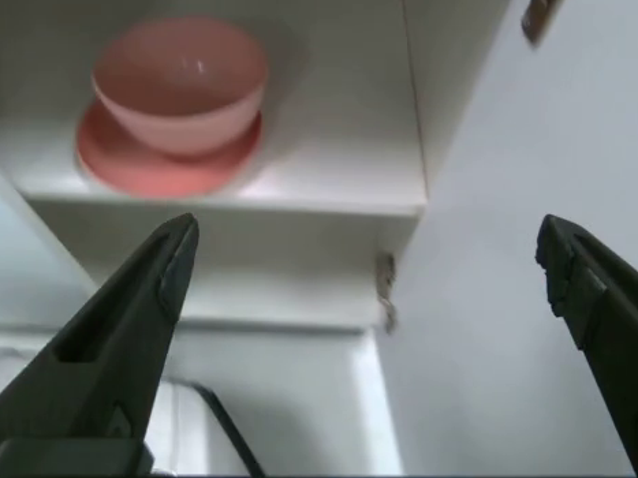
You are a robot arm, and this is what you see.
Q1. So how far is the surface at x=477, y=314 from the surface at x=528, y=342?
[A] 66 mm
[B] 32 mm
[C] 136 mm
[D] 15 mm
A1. [A] 66 mm

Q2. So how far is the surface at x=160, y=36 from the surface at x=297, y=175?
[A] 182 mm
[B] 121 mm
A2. [A] 182 mm

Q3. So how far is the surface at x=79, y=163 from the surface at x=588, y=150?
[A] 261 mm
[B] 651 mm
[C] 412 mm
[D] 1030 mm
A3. [C] 412 mm

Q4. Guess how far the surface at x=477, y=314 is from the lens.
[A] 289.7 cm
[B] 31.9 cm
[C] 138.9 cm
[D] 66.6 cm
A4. [B] 31.9 cm

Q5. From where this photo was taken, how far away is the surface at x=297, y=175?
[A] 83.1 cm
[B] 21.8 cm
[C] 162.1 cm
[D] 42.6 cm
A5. [D] 42.6 cm

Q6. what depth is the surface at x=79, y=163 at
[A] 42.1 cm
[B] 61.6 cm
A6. [A] 42.1 cm

